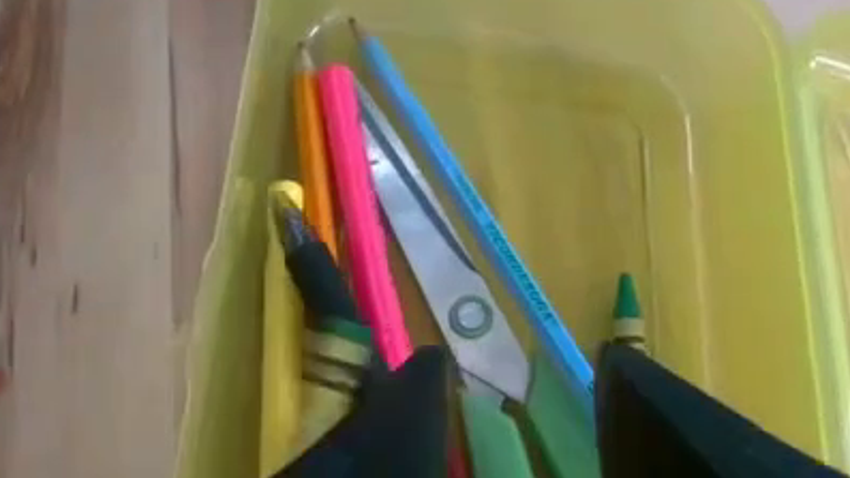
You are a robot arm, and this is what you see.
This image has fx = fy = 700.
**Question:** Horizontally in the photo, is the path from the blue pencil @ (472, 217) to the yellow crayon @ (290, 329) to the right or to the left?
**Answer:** left

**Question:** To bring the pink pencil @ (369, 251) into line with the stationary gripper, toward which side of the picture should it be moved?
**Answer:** right

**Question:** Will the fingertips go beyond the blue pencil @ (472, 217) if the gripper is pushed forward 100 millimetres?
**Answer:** yes

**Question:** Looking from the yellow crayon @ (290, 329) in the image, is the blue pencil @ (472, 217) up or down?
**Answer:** up

